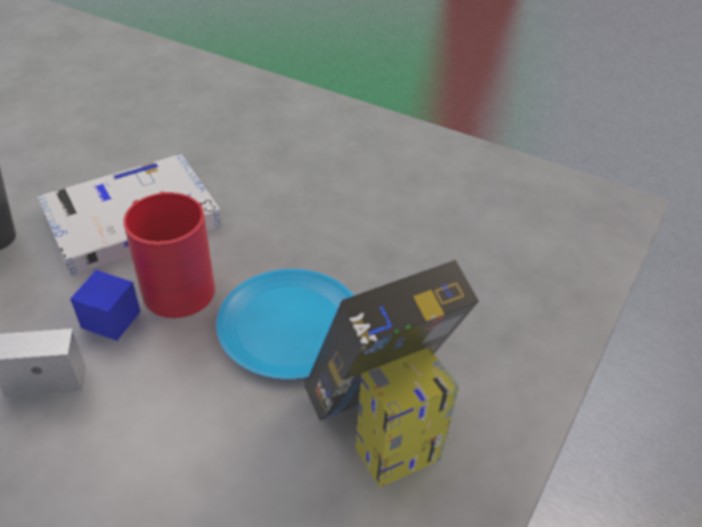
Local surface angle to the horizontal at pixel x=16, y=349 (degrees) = 0°
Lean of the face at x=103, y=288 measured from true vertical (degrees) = 90°
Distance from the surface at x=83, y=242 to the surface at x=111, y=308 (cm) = 13.6 centimetres
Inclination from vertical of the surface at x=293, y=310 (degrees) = 90°
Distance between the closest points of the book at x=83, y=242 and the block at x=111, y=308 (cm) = 5.5 centimetres
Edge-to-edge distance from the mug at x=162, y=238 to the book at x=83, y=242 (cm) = 1.4 centimetres
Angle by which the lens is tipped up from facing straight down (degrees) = 47°
